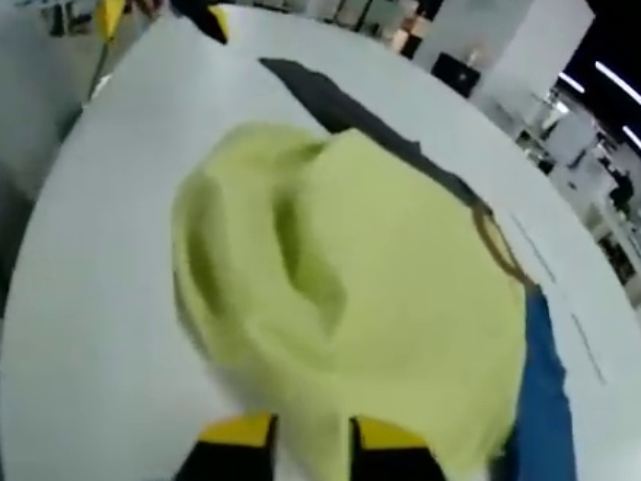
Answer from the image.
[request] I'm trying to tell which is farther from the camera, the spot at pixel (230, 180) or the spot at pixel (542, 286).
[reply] spot at pixel (542, 286)
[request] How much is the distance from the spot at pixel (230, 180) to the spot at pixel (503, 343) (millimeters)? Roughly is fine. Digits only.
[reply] 253
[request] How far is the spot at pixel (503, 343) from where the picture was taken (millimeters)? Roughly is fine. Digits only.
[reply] 217
